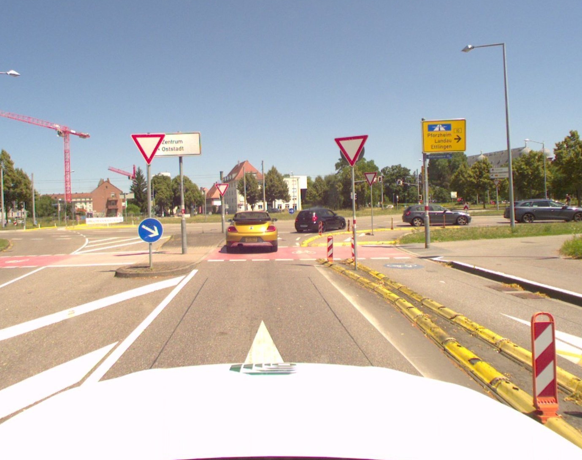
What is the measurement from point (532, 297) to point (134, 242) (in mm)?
19834

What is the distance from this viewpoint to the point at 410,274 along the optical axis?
31.5ft

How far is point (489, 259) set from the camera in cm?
1096

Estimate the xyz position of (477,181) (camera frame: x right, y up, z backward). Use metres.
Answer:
(33.28, 8.82, -76.83)

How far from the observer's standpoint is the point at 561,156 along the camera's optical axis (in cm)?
5771

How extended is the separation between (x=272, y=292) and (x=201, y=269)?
3.40 meters

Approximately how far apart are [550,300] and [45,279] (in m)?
10.6

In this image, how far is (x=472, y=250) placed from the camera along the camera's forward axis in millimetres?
13499

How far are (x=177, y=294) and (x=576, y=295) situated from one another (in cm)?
643

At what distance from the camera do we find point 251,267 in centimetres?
1059

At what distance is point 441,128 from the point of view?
1440 centimetres

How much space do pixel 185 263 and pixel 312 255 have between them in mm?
4218

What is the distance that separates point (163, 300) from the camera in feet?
21.8

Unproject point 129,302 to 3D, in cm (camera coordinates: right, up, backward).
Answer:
(-268, -117, -657)

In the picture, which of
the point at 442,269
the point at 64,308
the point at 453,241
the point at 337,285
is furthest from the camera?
the point at 453,241

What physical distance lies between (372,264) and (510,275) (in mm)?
3265

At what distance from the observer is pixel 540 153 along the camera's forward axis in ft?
217

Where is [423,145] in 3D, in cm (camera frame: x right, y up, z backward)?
(440, 285, -1420)

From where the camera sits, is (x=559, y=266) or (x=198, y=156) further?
(x=198, y=156)

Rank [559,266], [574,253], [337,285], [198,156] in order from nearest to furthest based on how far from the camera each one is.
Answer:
1. [337,285]
2. [559,266]
3. [574,253]
4. [198,156]

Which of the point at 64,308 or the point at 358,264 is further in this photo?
the point at 358,264

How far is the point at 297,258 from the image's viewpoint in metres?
12.5

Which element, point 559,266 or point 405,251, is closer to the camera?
point 559,266
